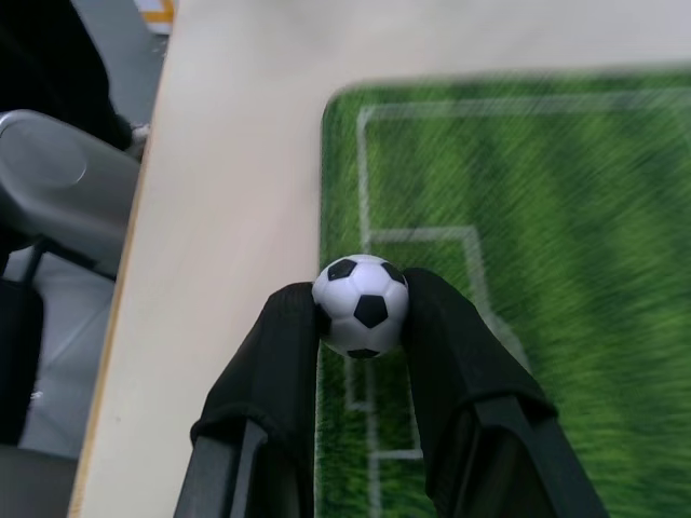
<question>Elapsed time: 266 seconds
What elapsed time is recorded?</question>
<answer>266 seconds</answer>
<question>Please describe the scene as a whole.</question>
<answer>Two dark gripper fingers extend from the bottom of the view and meet around a small object near the centre. Beneath them, a grass-patterned mat with white markings lies on a light-coloured surface. To the left, beyond the edge of that surface, are grey and black objects and a grey floor.</answer>
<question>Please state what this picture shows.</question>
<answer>A black gripper holds a small black-and-white ball above a green mat marked with white lines.</answer>
<question>Quick one: depth of the soccer ball at (361,305), in cm?</question>
<answer>8.4 centimeters.</answer>
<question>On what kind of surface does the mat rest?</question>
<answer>It rests on a pale, light-coloured tabletop.</answer>
<question>Tell me if the spot at pixel (457,92) is beyond 9 centimeters from the camera.</question>
<answer>Yes.</answer>
